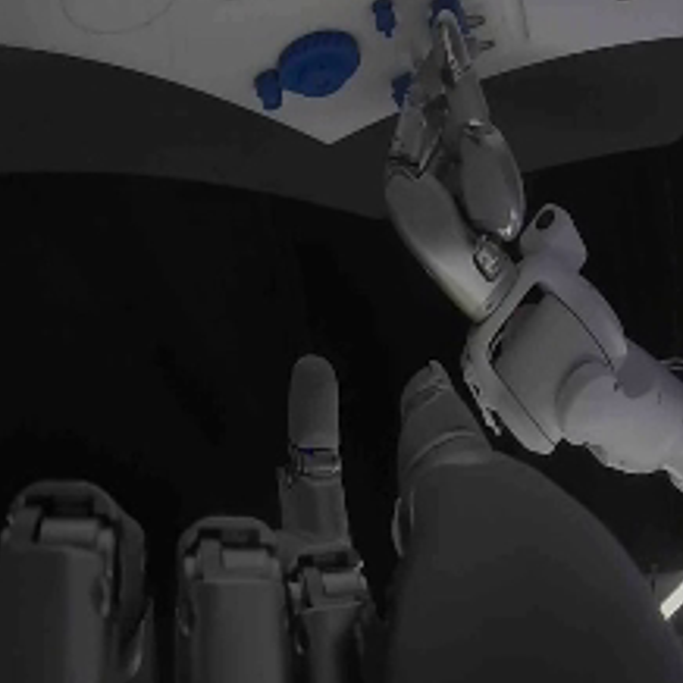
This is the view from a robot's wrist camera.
Input: depth from camera for the spot at (621, 205)
Options: 1138 mm | 3859 mm | 2096 mm
Output: 1138 mm
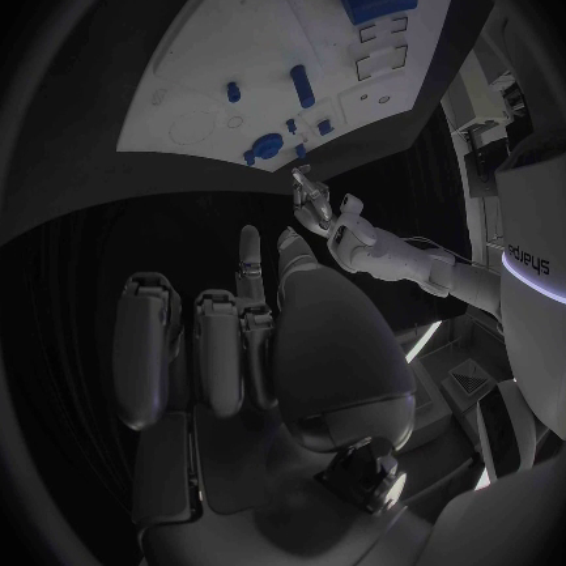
Input: depth from camera for the spot at (238, 115)
Options: 198 mm | 292 mm
Output: 198 mm
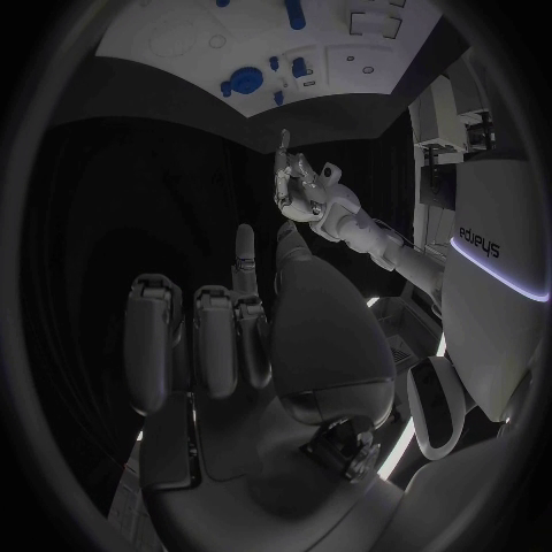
Input: depth from camera for the spot at (259, 136)
Options: 295 mm | 909 mm | 518 mm
Output: 518 mm
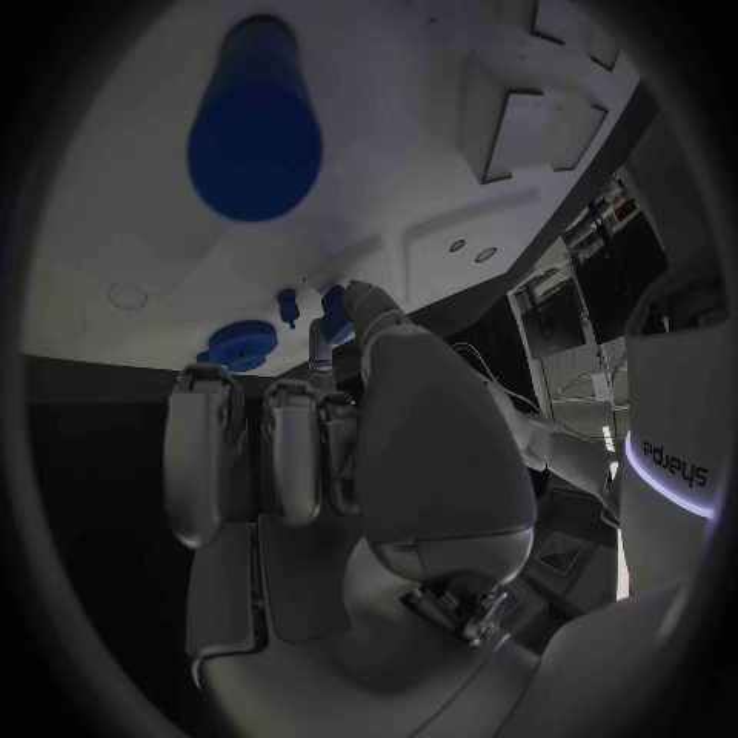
Input: depth from camera for the spot at (255, 380)
Options: 624 mm | 2368 mm | 1216 mm | 321 mm
Output: 321 mm
